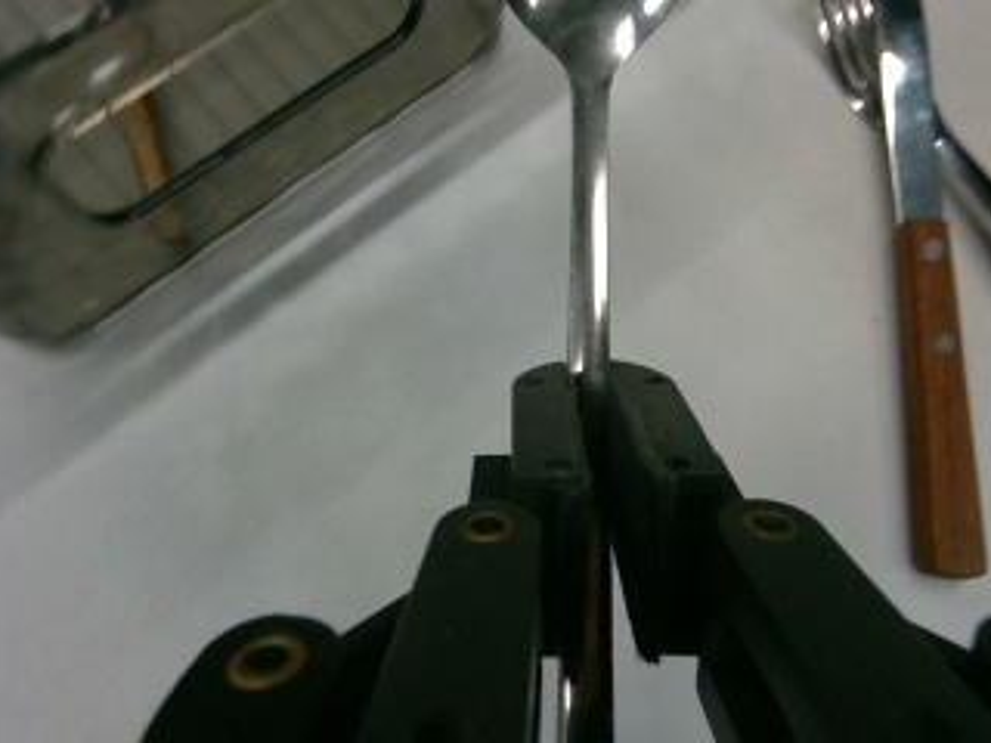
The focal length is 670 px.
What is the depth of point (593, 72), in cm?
9.2
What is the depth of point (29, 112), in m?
0.10
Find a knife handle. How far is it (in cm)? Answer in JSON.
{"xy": [949, 549], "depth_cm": 17.4}
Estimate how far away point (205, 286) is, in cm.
17.0
